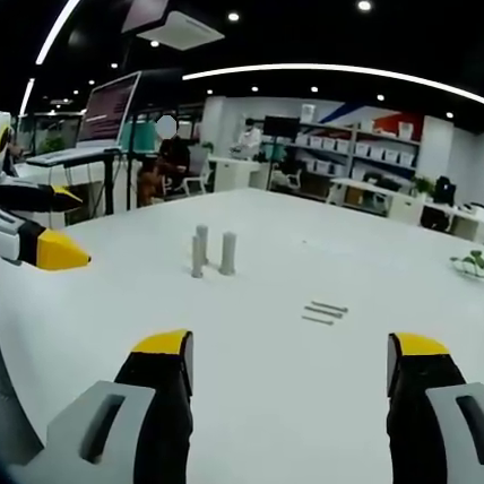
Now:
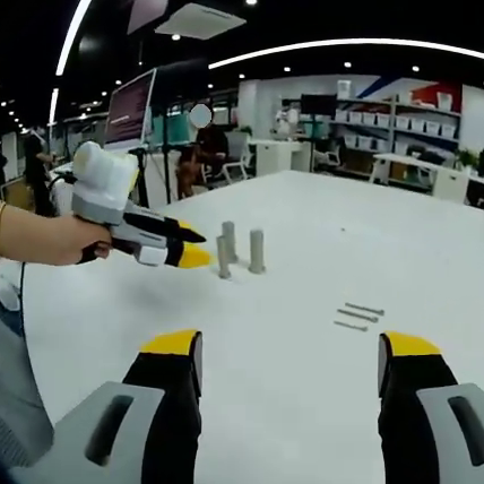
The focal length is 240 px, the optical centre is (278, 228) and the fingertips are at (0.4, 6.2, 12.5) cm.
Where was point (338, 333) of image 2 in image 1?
[307, 327]
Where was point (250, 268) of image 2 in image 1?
[220, 270]
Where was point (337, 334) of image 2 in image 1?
[306, 329]
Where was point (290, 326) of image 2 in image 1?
[263, 320]
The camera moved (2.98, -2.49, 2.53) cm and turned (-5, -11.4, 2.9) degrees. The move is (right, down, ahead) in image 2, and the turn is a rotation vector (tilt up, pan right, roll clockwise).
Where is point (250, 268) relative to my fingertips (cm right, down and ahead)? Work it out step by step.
Match in image 1: (220, 270)
Lens distortion: too large to triangulate
Depth by eye ~ 36.2 cm
Right of the camera = (x - centre x) * depth / focal length = (250 - 278) * 36.2 / 240 = -4.2 cm
Down from the camera = (y - centre y) * depth / focal length = (268 - 228) * 36.2 / 240 = 6.0 cm
From the fingertips = (right, down, depth) - fingertips = (-4.2, 6.0, 36.2) - (0.4, 6.2, 12.5) = (-4.6, -0.2, 23.7) cm
Is that point where the fingertips would close? no
